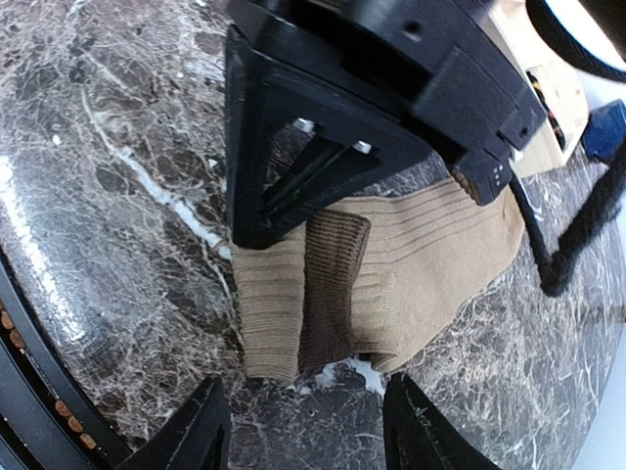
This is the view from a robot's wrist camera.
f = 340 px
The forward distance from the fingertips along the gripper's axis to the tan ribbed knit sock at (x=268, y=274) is 5 centimeters.
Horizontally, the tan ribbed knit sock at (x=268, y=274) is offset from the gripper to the left.
